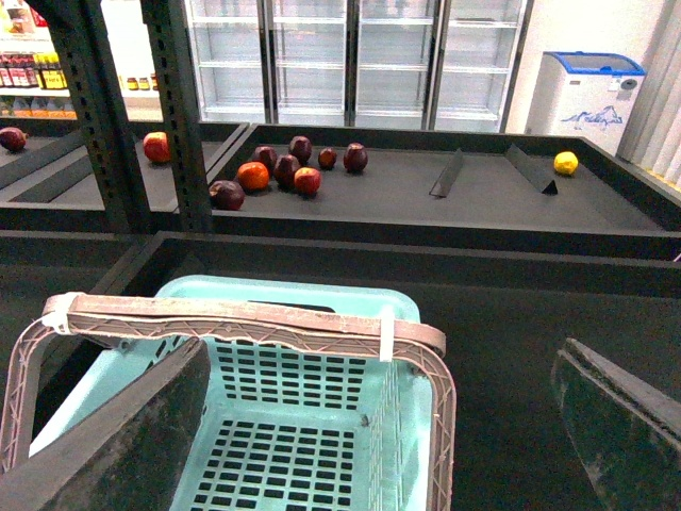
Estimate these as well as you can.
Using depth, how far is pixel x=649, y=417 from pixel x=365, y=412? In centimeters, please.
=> ~50.8 cm
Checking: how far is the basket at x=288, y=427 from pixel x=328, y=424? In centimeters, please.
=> Somewhere around 5.0 cm.
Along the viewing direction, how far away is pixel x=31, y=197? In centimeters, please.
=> 114.9 cm, roughly.
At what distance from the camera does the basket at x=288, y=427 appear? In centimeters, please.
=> Its depth is about 53.7 cm.
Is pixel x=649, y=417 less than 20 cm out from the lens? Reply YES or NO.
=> YES.
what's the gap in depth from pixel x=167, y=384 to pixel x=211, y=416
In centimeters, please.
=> By about 46.6 cm.
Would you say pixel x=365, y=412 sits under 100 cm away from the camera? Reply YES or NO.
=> YES.
